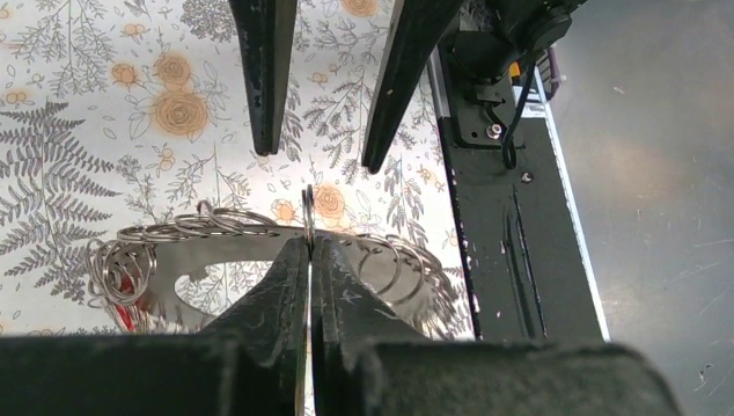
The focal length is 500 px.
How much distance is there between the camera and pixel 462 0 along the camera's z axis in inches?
4.21

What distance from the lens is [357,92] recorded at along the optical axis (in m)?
0.459

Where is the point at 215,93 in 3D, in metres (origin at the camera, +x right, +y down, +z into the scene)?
(-0.129, -0.097, 0.410)

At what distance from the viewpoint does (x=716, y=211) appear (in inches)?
22.20

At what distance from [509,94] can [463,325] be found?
23.5 cm

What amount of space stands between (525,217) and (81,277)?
0.373 m

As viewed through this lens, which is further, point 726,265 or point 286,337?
point 726,265

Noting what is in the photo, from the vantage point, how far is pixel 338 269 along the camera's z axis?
112mm

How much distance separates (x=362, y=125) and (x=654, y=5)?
0.466 meters

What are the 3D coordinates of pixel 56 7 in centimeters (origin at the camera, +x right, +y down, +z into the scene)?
(-25.9, -16.7, 38.5)

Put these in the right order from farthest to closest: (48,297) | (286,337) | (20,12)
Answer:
(20,12) → (48,297) → (286,337)

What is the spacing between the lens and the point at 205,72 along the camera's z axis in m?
0.413

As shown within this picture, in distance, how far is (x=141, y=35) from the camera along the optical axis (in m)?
0.404

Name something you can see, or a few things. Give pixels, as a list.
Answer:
- keyring (178,232)
- red key (125,316)

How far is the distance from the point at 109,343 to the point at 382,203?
39.9cm

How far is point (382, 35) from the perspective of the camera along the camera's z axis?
1.616 feet

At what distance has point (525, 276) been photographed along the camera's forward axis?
1.488 feet

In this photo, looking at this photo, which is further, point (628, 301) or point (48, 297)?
point (628, 301)
